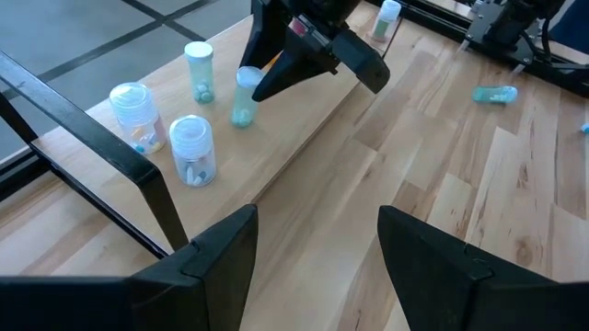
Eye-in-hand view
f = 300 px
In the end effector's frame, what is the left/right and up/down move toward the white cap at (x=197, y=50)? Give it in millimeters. left by 106, up by 64
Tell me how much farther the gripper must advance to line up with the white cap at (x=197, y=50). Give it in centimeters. 20.9
